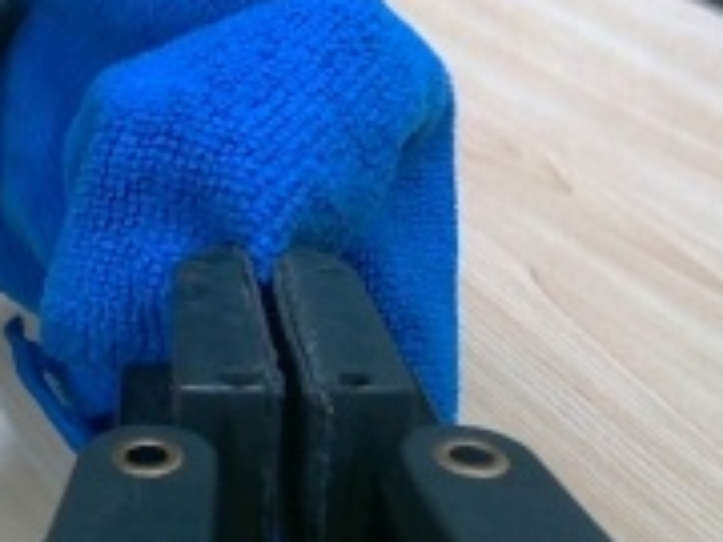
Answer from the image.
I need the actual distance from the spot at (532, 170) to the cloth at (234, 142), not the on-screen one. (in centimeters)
27.0 centimeters.
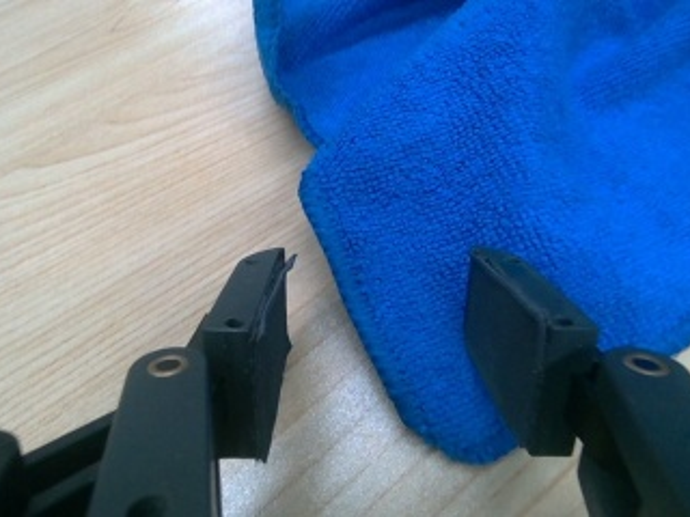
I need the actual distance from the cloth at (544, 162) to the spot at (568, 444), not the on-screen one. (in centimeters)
6.9 centimeters.
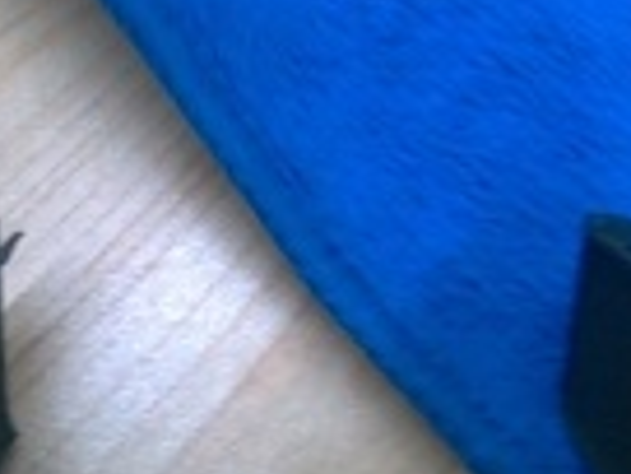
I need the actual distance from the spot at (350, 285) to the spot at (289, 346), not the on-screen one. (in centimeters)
0.9 centimeters.
